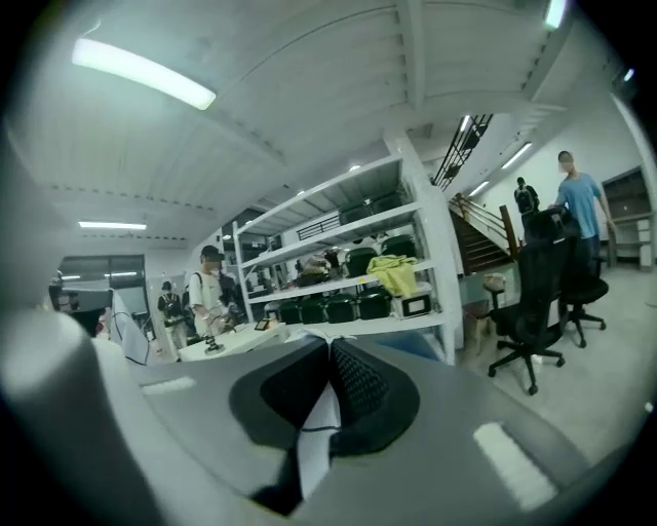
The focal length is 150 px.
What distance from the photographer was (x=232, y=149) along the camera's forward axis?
146.7 cm

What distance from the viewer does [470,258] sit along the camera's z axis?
308.5 centimetres

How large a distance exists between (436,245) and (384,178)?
0.77 metres

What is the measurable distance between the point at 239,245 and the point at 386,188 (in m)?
1.79

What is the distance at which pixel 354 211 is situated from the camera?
1274 mm

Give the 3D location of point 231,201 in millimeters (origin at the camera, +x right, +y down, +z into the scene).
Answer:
(-1837, -1065, 2433)

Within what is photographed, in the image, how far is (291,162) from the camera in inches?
75.55

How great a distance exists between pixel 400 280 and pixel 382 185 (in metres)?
1.00

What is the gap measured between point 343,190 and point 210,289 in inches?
64.31

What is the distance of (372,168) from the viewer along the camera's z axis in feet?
3.60

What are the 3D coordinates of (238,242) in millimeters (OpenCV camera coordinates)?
(-1110, -204, 1668)

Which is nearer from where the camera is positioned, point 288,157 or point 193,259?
point 288,157

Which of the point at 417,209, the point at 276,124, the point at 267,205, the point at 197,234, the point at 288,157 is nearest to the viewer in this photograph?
the point at 417,209

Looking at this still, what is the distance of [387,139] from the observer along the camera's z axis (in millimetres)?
1444

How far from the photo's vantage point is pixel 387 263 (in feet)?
3.51

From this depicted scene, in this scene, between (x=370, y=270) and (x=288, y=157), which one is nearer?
(x=370, y=270)

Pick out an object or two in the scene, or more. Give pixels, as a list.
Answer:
- tablecloth (313, 443)

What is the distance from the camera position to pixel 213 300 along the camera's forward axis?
1.30 meters
